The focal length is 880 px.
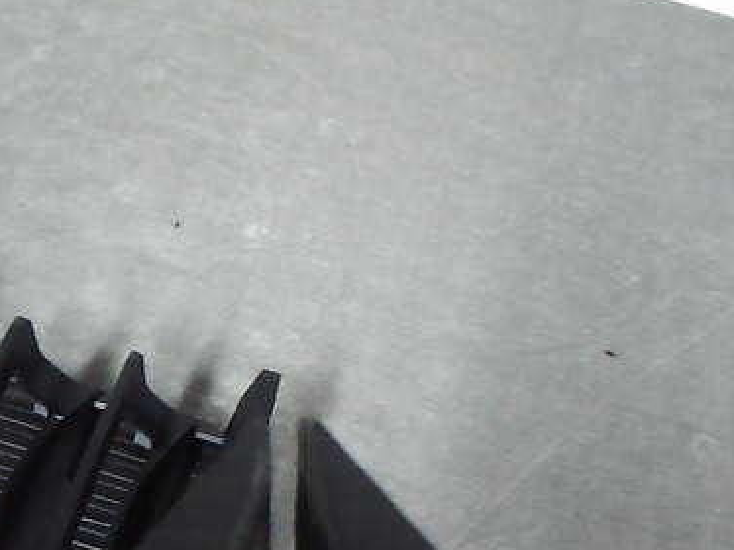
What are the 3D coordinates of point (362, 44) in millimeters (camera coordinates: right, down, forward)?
(-3, -142, 541)

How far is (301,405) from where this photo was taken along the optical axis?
40.4 cm

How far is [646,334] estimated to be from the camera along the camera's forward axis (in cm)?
46.4

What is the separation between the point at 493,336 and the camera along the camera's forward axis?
1.461 feet

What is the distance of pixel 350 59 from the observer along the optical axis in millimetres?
532

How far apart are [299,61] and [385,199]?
0.109m

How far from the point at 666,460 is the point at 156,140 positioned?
0.981ft

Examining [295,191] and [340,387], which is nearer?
[340,387]

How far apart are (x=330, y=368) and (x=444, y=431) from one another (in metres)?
0.059

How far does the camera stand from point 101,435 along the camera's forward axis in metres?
0.299

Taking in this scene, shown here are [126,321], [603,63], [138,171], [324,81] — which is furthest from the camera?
[603,63]

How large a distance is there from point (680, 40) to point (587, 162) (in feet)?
0.460

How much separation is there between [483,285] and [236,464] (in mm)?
363

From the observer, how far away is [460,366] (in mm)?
432

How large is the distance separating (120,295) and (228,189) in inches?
3.34

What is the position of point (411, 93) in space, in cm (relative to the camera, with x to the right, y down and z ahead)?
(2.6, -10.8, 52.6)

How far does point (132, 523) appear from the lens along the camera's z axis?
1.105 feet

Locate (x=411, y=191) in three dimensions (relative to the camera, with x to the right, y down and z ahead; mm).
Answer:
(24, -46, 485)

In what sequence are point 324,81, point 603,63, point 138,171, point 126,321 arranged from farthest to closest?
point 603,63, point 324,81, point 138,171, point 126,321

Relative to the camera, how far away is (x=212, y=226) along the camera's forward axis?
447 millimetres

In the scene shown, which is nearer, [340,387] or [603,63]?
[340,387]

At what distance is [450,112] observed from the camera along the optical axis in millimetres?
524

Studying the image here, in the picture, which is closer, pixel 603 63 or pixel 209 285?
pixel 209 285
